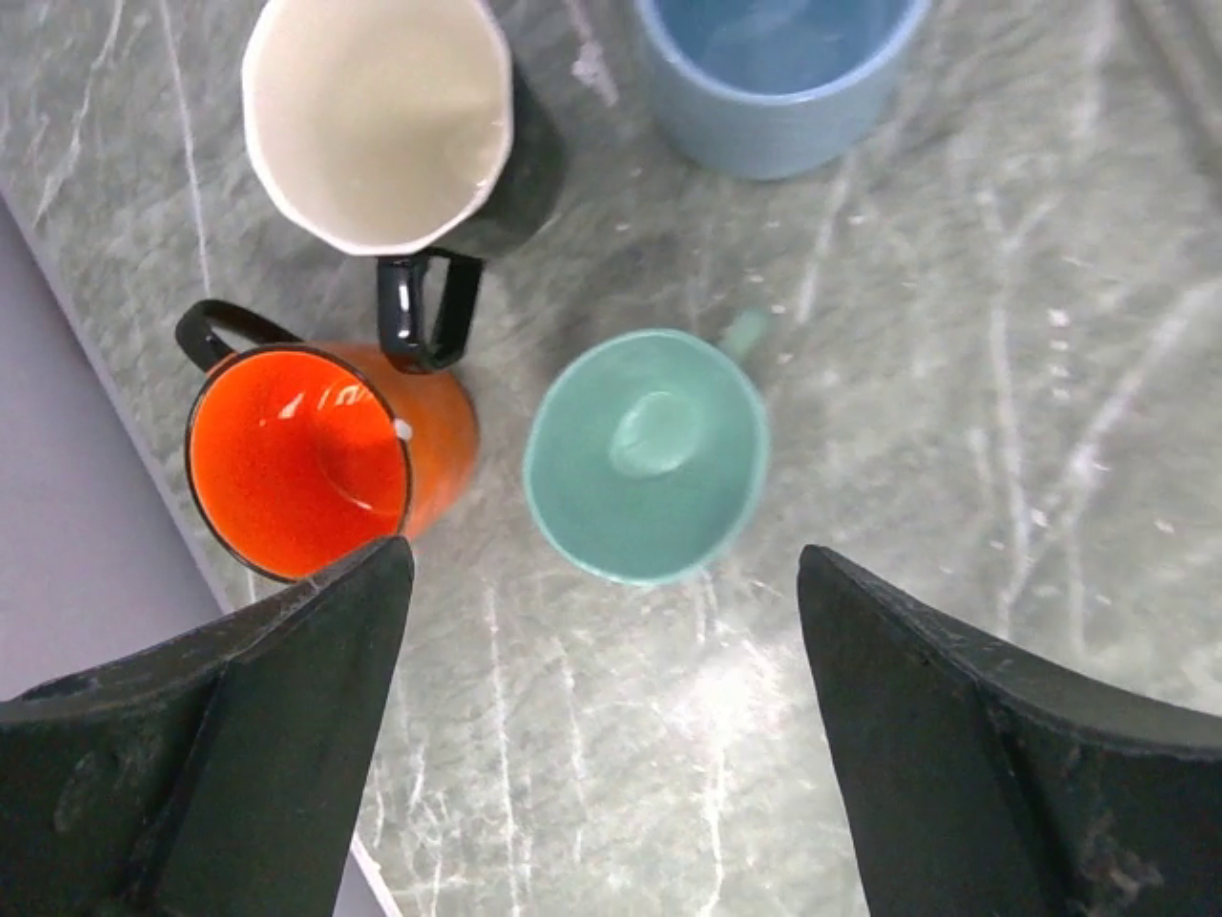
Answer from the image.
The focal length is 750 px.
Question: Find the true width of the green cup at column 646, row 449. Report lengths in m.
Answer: Approximately 0.09 meters

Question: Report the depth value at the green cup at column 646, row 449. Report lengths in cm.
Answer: Approximately 33 centimeters

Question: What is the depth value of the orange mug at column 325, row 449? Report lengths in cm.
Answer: Approximately 35 centimeters

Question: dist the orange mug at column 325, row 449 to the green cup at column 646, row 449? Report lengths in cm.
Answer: Approximately 15 centimeters

